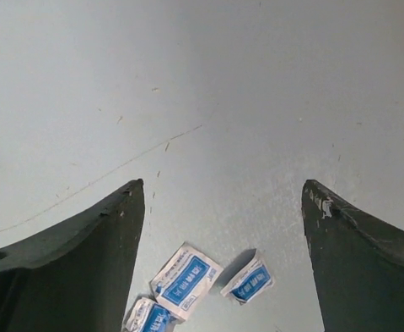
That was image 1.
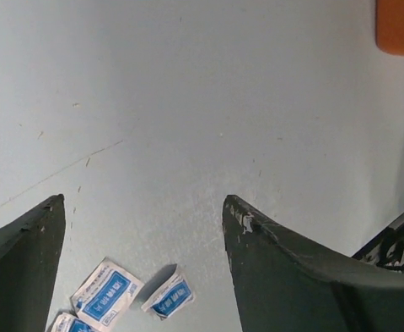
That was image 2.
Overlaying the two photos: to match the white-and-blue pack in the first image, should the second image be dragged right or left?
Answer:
Right.
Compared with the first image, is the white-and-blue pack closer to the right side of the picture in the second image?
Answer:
No.
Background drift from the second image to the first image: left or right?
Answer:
Right.
